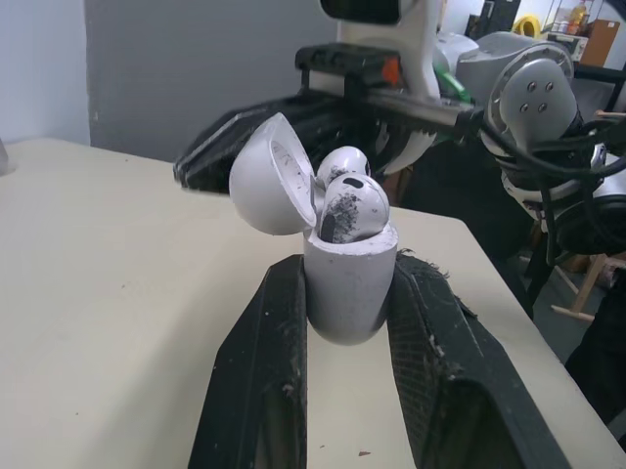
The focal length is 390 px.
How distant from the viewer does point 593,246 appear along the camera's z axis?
28.1cm

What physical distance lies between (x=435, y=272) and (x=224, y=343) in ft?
0.143

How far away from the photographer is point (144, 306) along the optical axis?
0.962 ft

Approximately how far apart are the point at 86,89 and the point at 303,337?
87.8cm

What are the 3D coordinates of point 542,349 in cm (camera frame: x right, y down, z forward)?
(19.9, 9.8, 33.3)

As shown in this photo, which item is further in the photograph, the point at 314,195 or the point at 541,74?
the point at 541,74

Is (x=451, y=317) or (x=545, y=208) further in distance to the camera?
(x=545, y=208)

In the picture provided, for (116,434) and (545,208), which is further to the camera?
(545,208)

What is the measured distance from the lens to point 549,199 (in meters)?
0.268

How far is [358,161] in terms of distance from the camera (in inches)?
3.62

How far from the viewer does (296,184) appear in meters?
0.082

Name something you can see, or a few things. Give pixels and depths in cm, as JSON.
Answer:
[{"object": "earbuds", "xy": [351, 208], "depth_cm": 7.8}, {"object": "earbud case", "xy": [347, 288], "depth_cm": 7.9}]

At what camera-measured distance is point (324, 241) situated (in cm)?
7.9

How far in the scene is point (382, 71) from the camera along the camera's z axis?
0.158m

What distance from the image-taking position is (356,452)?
0.202m

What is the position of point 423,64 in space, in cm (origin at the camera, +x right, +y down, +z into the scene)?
(4.8, -7.4, 16.6)

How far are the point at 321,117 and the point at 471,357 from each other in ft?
0.375

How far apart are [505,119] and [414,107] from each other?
112mm
